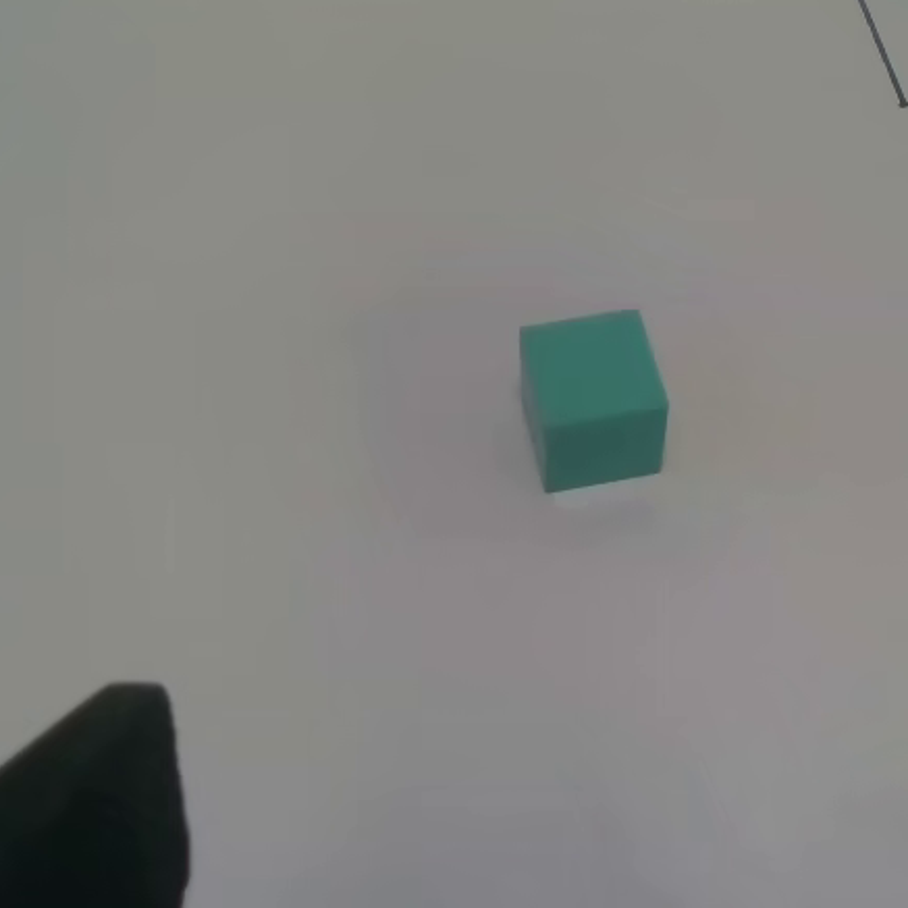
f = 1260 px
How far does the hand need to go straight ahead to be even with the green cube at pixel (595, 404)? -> 25.0 cm forward.
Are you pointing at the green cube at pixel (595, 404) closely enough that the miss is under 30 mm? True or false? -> false
